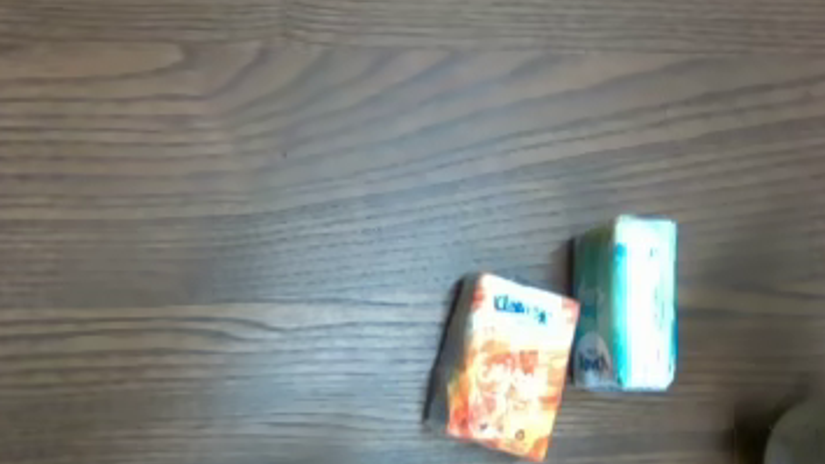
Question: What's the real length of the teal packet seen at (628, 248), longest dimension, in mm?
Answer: It comes to about 74 mm.

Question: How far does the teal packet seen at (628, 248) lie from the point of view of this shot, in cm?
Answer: Roughly 32.4 cm.

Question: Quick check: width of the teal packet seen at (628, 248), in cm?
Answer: Close to 4.0 cm.

